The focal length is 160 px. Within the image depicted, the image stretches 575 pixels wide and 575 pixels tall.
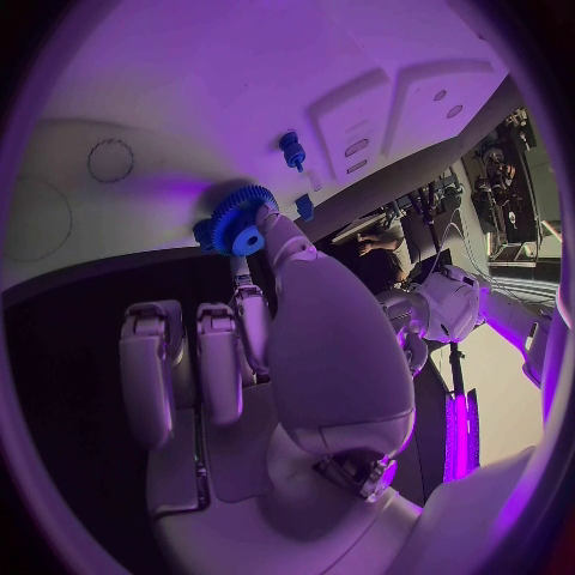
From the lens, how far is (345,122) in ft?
0.263

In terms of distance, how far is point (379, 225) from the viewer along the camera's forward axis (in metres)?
1.459

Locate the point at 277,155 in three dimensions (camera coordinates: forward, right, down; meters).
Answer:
(0.102, -0.004, -0.077)

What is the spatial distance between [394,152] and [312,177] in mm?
114

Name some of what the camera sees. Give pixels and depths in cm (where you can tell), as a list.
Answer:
- blue peg (291, 146): 8.8 cm
- gear (238, 221)

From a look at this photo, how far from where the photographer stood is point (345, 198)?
0.265 metres

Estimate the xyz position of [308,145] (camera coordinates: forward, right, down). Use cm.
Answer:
(10.4, 1.9, -8.6)

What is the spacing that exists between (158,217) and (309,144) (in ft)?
0.392

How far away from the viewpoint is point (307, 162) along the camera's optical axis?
0.405 feet

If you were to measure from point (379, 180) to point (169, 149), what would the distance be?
30.1 centimetres

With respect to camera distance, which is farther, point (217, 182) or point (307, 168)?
point (307, 168)

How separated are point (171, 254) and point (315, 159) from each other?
0.539ft

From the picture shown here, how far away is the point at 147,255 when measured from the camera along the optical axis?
0.125m

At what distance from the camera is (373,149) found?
0.122 m

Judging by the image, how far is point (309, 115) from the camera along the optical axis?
0.077 m

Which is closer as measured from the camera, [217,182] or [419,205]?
[217,182]

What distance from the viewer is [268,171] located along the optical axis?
0.381 feet

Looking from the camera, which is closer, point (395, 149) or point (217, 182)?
point (217, 182)
